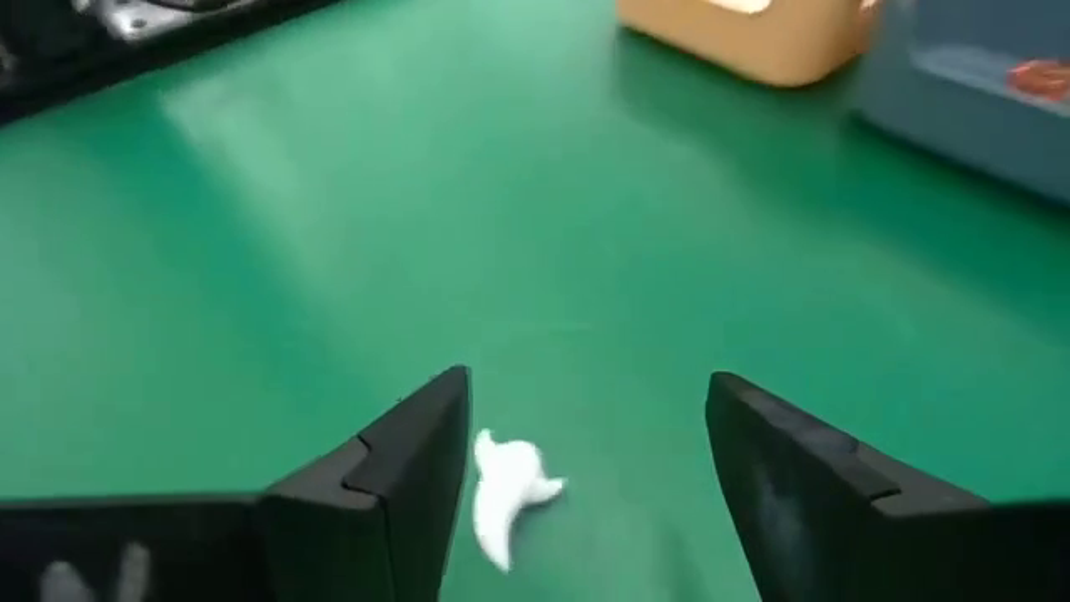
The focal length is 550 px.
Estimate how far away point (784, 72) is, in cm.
26.0
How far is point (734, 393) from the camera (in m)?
0.09
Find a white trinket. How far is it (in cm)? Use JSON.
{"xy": [507, 492], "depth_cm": 15.6}
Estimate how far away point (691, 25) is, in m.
0.28
